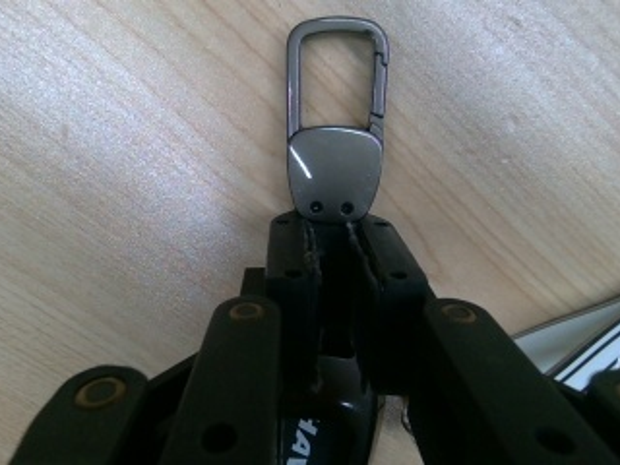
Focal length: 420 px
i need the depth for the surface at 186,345 Close to 11.6 cm.
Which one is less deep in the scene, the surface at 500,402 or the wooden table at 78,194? The surface at 500,402, by the look of it.
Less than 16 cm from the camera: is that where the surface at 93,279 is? Yes.
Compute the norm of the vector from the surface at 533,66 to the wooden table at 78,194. Somewhere around 11.1 cm.
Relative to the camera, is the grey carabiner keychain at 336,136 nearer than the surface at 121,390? No.
